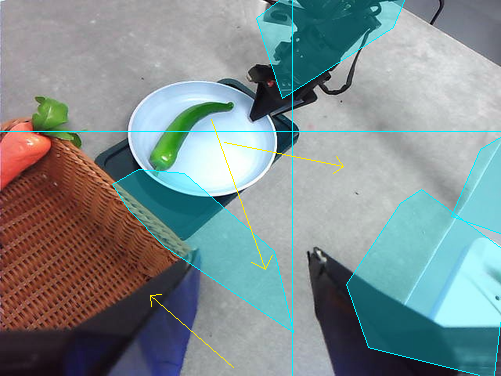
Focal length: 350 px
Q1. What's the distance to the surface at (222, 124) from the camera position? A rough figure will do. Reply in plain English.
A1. The surface at (222, 124) sits about 21 inches away.

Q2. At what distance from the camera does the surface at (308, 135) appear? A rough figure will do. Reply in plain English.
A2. The camera is 22 inches from the surface at (308, 135).

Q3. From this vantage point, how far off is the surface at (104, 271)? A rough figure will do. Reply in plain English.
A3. Looks like 15 inches.

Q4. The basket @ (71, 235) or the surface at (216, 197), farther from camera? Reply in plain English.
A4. That's the surface at (216, 197).

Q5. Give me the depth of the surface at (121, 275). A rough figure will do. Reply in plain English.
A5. Somewhere near 15 inches.

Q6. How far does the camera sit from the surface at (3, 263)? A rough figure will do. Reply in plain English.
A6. 14 inches from the camera.

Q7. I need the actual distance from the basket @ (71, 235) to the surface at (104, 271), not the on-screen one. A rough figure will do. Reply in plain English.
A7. Best guess: 2 inches.

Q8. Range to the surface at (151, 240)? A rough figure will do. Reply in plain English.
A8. That's 14 inches.

